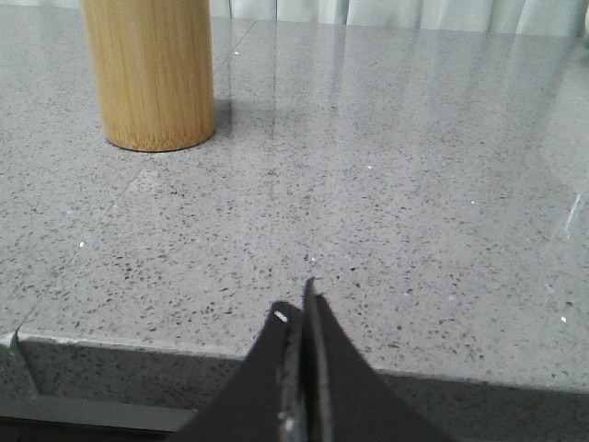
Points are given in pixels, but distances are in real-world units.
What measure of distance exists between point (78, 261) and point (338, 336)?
166 mm

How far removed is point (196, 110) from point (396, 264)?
0.17m

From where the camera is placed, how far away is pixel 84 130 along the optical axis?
340 mm

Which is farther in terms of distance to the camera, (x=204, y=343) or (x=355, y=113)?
(x=355, y=113)

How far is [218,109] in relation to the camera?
0.39 metres

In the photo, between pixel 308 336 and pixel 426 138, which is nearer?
pixel 308 336

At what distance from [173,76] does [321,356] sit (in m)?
0.25

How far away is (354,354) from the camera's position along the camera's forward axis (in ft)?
0.28

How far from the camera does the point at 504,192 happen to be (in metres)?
0.29

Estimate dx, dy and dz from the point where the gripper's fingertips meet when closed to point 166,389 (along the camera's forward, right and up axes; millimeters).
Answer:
(68, -54, -40)

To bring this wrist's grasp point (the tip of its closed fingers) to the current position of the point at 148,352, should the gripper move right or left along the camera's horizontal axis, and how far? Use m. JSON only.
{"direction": "left", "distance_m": 0.058}

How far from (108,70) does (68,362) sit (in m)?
0.18

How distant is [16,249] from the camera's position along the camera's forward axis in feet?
0.73

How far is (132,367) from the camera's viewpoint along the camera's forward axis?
0.18 metres

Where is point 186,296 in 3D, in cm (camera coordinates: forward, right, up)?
(19.9, -4.6, -3.7)

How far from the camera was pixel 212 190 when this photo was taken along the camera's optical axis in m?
0.28

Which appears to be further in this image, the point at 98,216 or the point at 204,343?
the point at 98,216

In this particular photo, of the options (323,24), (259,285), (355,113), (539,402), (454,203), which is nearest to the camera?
(539,402)

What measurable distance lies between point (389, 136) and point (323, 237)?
14.6cm

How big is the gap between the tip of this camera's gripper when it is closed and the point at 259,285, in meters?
0.09

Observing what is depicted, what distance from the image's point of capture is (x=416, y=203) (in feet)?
0.89

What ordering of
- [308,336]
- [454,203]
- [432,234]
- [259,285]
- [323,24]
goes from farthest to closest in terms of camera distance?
1. [323,24]
2. [454,203]
3. [432,234]
4. [259,285]
5. [308,336]

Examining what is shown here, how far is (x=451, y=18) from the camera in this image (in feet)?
2.27

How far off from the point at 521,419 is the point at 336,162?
0.614 feet

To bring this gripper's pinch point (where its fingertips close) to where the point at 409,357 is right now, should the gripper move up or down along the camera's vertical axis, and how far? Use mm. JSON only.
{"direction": "down", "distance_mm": 25}

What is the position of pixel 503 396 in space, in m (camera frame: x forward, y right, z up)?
(0.171, 0.079, -0.069)

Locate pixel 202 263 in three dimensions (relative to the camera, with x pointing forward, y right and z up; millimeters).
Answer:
(218, -43, -26)
